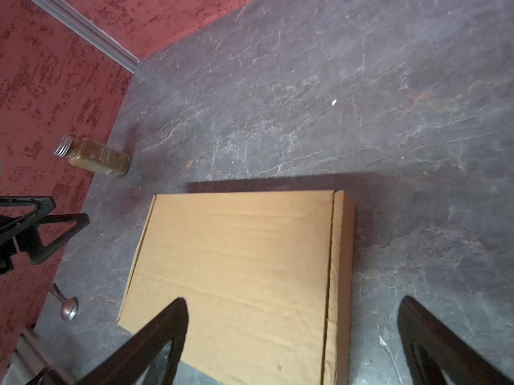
- Which direction, left or right, aligns the end effector with the box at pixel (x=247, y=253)?
- left
- What forward advance puts the fingertips level with the box?
- 10.0 cm
